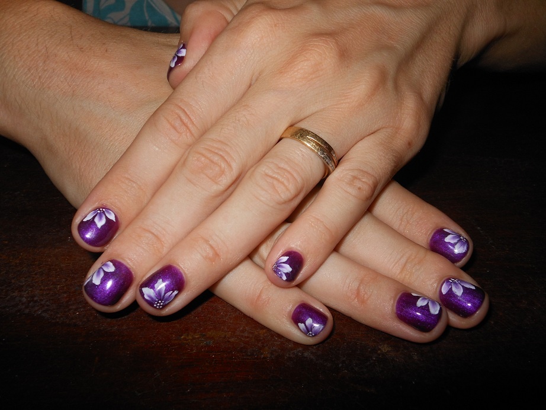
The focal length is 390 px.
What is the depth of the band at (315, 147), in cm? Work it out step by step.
Endpoints: (286, 128), (337, 166)
Actual span ≈ 2.0 cm
Span in pixels = sqrt((337 - 286)^2 + (166 - 128)^2) = 64 px
Depth = focal length * actual span / span in pixels = 390 * 2.0 / 64 = 12.2 cm
